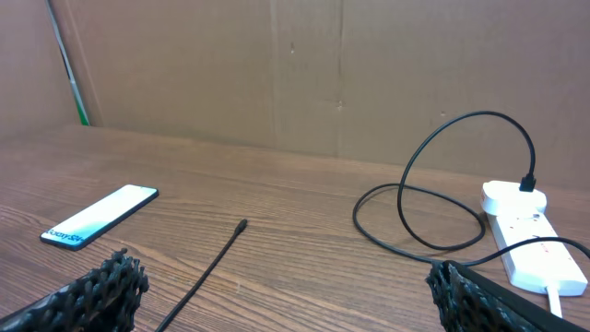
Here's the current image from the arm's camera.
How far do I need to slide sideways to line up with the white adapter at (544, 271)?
right: 26.1 cm
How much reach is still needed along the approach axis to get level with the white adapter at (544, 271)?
16.5 cm
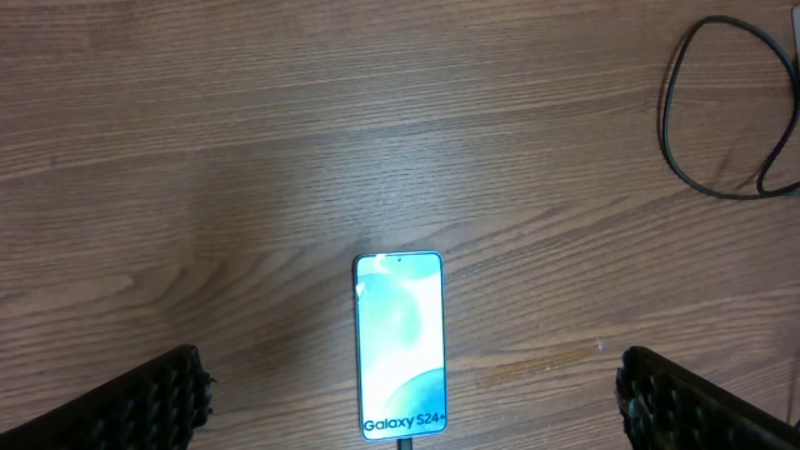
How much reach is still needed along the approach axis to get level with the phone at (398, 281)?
21.6 cm
